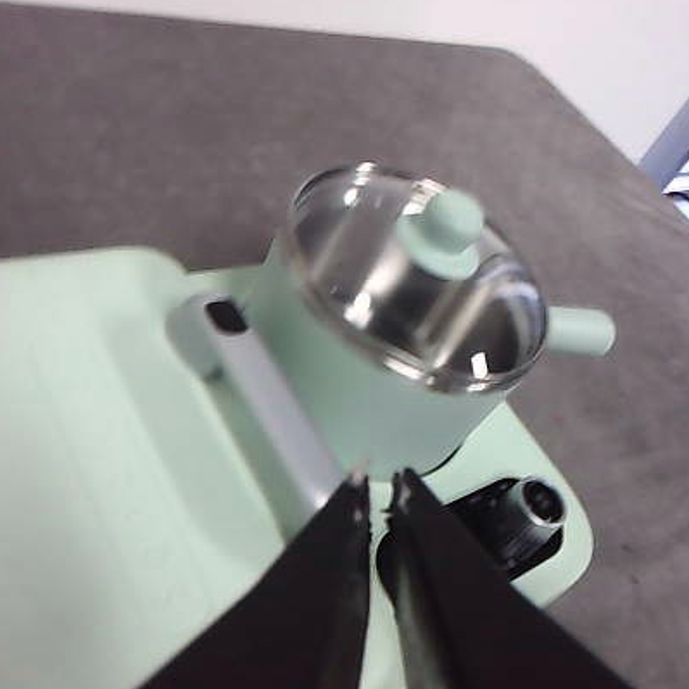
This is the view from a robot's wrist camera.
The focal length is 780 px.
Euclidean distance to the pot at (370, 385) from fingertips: 25 centimeters
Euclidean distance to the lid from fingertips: 28 centimeters
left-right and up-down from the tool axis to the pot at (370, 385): left by 1 centimeter, then down by 9 centimeters
